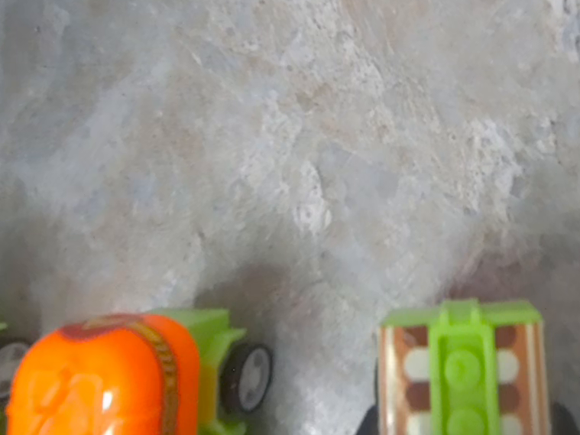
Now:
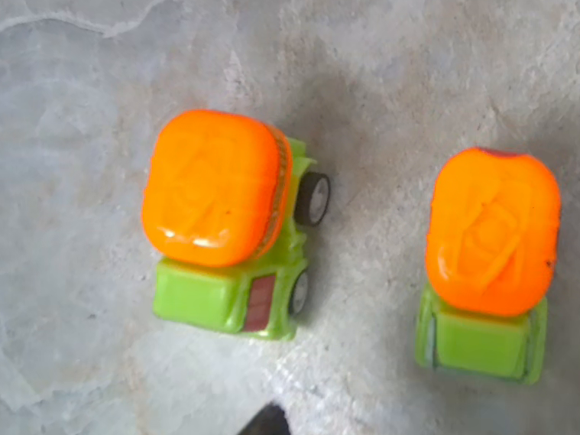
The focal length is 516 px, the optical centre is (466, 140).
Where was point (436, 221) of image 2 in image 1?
[10, 428]
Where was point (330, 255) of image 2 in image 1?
hidden
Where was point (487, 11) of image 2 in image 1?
[184, 123]
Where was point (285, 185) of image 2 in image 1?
out of view
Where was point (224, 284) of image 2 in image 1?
out of view
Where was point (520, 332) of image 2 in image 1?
out of view
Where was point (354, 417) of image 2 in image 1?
out of view
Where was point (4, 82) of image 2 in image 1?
out of view
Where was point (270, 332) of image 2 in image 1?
out of view
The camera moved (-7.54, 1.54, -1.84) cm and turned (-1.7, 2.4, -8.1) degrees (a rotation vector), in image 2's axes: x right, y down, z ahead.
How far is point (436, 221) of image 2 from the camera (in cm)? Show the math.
Match in image 1: (10, 428)
Lens distortion: small, but non-square pixels can throw off triangulation
Estimated depth ~ 9.9 cm
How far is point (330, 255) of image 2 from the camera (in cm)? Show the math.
Match in image 1: hidden, so can't triangulate
Estimated depth ~ 13.5 cm
